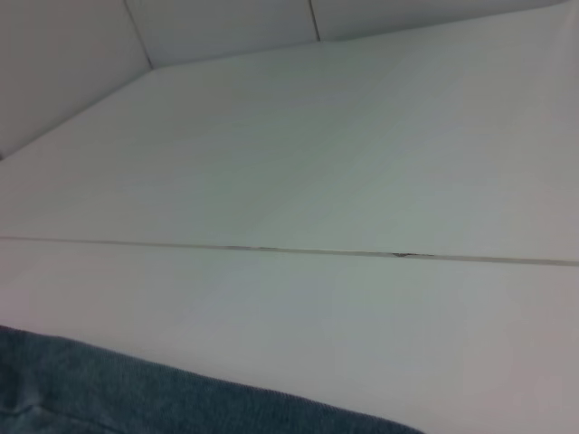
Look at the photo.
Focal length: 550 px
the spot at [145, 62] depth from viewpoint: 111.2 cm.
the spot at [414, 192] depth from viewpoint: 43.4 cm.
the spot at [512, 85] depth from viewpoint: 56.8 cm.
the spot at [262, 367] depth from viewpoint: 30.9 cm.
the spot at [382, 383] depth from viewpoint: 27.5 cm.
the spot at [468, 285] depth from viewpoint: 32.1 cm.
